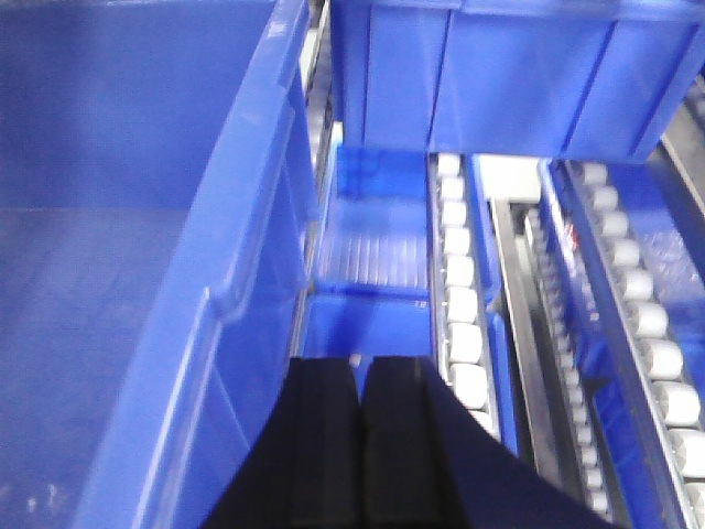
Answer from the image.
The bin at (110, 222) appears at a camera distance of 422 mm.
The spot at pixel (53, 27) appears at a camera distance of 340 mm.
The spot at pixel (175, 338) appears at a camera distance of 162 mm.
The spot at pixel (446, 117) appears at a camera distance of 514 mm.
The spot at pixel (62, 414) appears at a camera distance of 323 mm.
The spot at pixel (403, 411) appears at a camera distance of 97 mm.
